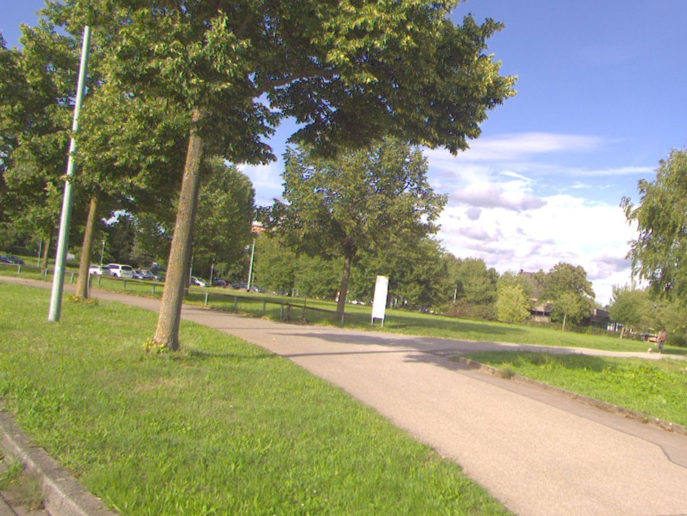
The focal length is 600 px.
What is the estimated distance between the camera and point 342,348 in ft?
48.2

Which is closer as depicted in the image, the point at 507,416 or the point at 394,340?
the point at 507,416

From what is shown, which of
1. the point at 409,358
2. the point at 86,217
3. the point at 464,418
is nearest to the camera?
the point at 464,418

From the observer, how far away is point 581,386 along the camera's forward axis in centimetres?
1140

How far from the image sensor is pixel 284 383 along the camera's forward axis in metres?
9.18

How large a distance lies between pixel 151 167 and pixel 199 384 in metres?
5.02

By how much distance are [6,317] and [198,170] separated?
636 centimetres

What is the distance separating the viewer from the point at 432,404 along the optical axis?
8385 mm

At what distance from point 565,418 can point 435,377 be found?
3.27 meters

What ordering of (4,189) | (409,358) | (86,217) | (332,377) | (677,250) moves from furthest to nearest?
(677,250), (4,189), (86,217), (409,358), (332,377)

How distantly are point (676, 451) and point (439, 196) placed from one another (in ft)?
55.2

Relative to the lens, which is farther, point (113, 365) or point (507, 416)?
point (113, 365)

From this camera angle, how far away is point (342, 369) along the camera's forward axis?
11.1 meters

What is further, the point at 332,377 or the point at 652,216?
the point at 652,216

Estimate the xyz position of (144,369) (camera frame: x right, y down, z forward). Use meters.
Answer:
(-2.67, 1.49, 8.72)

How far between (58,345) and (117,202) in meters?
10.5

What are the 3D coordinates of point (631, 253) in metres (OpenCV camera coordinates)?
(15.81, -0.32, 31.49)

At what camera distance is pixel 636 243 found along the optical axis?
102 ft

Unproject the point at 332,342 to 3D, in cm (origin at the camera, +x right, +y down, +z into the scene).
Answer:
(-26, 215, 1611)

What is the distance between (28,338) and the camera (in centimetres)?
1081

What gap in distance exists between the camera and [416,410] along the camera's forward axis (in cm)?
787

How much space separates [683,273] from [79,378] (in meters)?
30.2

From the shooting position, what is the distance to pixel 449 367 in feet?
42.3
